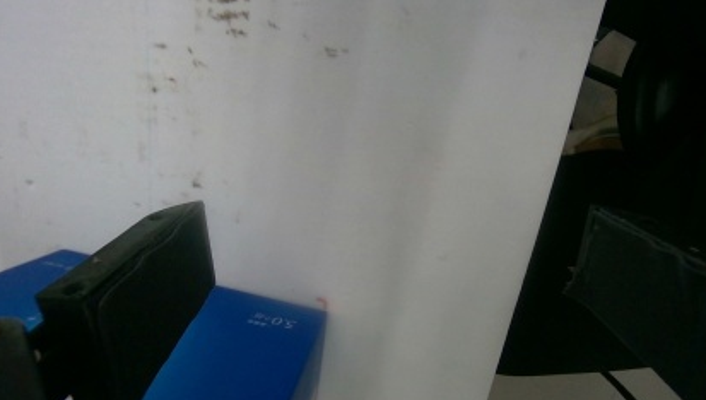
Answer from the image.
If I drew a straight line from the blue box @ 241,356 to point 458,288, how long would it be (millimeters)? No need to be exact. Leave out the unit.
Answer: 160
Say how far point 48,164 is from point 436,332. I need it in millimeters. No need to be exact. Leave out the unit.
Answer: 346
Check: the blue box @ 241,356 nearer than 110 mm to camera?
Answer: nope
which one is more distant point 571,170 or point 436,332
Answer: point 571,170
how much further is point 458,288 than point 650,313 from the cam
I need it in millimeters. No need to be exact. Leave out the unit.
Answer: 207
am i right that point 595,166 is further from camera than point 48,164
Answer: yep
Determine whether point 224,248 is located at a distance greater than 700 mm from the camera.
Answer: nope
